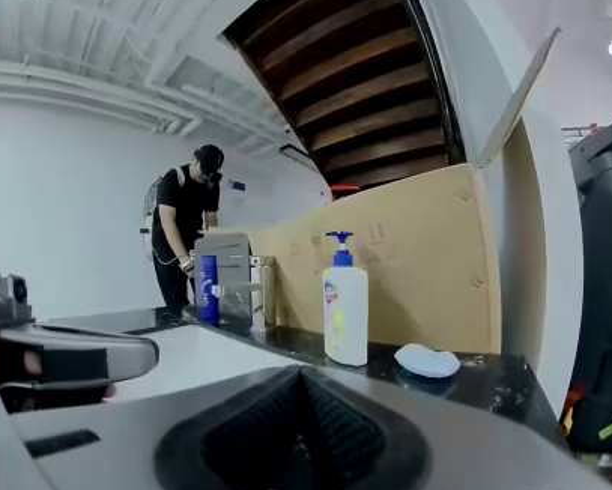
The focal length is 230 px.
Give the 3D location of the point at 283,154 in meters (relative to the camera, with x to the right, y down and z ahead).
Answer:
(-0.352, -1.446, 3.465)

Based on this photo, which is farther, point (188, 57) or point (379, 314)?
point (188, 57)

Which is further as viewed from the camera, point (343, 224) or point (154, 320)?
point (154, 320)

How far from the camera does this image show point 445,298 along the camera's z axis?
31.5 cm

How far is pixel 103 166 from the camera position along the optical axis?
1.85m

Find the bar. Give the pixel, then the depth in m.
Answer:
(426,359), 0.265 m

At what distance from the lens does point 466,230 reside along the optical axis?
0.28 m

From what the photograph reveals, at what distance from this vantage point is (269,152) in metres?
3.47

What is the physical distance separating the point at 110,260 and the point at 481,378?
2801mm

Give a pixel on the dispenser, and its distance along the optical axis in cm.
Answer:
(342, 308), 32.0 cm

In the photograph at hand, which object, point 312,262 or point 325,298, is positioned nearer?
point 325,298

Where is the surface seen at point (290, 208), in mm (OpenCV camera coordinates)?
(-249, -617, 3756)

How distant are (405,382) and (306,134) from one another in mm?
2309

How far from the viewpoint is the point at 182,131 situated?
2.35 meters

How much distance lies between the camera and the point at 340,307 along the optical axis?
321 mm

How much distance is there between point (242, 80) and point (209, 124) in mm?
1104

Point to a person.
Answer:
(182, 224)

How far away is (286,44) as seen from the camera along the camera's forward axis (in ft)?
4.88

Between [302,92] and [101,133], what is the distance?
2177 mm

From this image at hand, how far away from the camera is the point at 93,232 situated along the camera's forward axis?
1.79 meters
